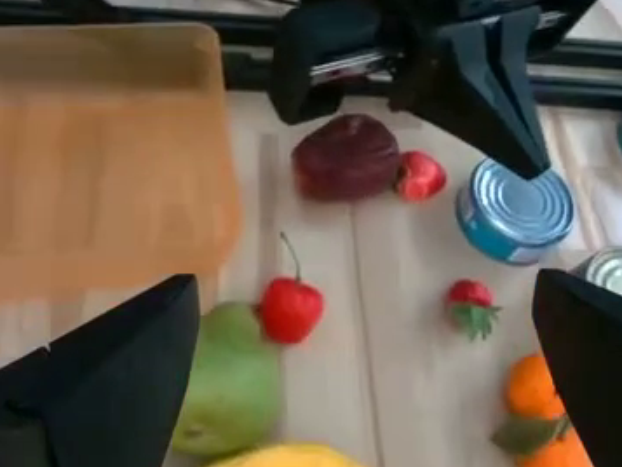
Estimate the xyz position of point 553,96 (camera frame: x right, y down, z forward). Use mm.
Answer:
(225, -127, 515)

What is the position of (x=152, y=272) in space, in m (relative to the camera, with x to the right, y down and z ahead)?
(-0.102, 0.025, 0.373)

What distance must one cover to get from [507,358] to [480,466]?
7.6 cm

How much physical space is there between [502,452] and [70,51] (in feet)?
1.358

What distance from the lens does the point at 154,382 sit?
8.8 centimetres

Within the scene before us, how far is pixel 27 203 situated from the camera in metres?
0.404

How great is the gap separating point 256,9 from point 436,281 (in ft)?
1.004

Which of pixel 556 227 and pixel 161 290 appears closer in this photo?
pixel 161 290

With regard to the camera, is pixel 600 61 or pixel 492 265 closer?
pixel 492 265

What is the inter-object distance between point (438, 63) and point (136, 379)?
0.215 m

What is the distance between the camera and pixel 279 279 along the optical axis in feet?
1.230

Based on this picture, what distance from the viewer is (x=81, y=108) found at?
449 mm

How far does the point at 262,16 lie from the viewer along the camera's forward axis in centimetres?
50.4

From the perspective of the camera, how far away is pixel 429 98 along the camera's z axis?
27.6 cm

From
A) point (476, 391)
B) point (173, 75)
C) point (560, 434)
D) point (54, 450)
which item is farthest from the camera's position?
point (173, 75)

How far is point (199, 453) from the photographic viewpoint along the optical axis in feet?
1.037

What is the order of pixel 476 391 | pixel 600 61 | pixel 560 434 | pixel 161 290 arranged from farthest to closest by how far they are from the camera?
pixel 600 61 → pixel 476 391 → pixel 560 434 → pixel 161 290

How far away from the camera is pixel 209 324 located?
1.068ft

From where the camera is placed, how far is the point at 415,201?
0.449 meters

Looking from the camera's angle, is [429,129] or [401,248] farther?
[429,129]

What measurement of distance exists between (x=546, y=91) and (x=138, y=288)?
39.3cm

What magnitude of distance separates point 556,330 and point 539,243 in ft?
1.093

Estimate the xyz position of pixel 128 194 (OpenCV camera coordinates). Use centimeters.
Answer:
(-13.3, -2.9, 41.7)
